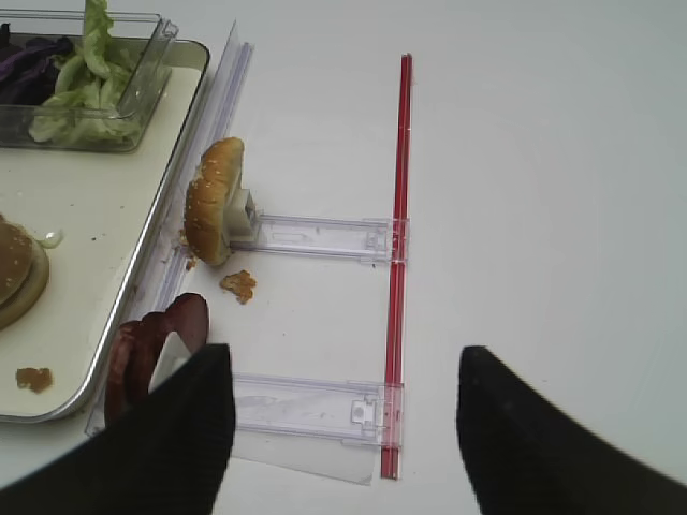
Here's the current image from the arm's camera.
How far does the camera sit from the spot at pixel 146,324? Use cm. 30.5
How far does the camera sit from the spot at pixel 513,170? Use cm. 44.0
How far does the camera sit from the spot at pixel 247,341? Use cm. 35.5
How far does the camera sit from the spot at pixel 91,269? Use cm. 38.6
